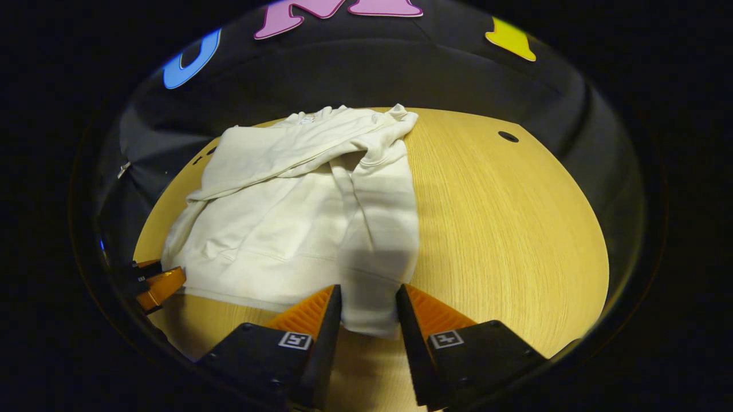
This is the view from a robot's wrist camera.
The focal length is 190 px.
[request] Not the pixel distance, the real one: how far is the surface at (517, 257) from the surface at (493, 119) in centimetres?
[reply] 50.9 centimetres
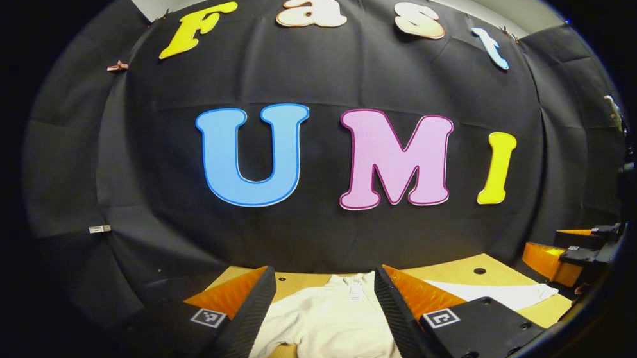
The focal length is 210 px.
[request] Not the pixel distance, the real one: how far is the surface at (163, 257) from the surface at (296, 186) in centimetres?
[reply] 63.1 centimetres
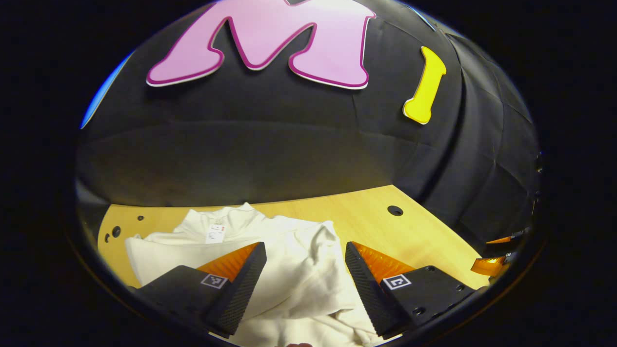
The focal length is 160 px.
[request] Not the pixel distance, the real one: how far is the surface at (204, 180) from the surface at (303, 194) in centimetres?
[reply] 23.6 centimetres
